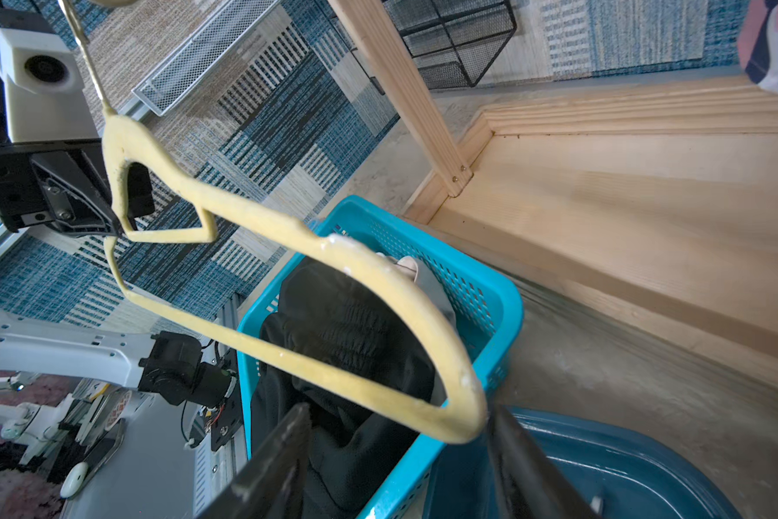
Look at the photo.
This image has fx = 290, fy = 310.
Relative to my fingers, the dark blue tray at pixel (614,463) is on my right.
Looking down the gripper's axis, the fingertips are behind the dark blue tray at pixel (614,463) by 6.0 centimeters.
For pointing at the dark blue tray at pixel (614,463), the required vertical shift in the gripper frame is down.
